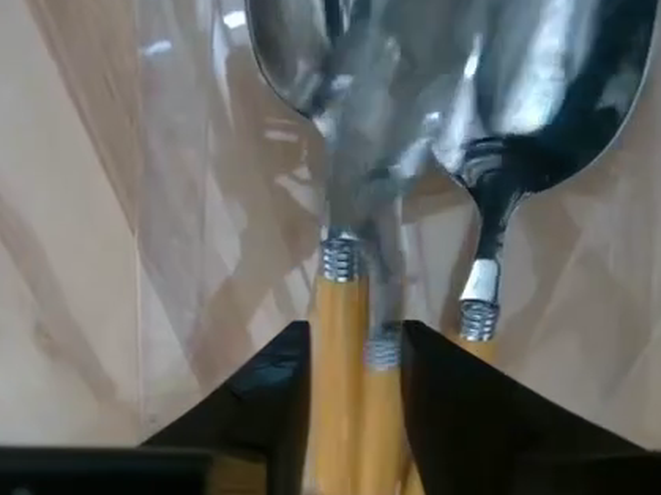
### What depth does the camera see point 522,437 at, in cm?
6.1 cm

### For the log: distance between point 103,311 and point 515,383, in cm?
14.0 cm

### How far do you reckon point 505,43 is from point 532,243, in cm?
5.4 cm

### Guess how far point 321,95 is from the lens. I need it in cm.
11.9 cm

